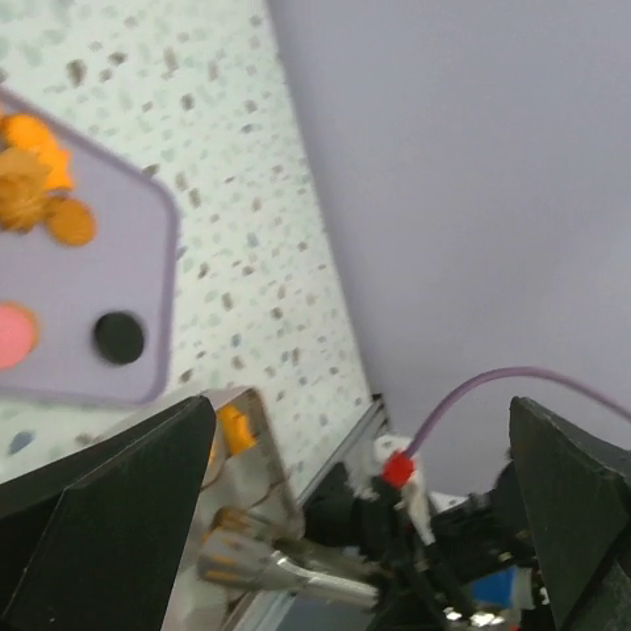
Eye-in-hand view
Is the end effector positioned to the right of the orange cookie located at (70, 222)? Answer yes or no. Yes.
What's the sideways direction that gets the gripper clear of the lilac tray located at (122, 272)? Right.
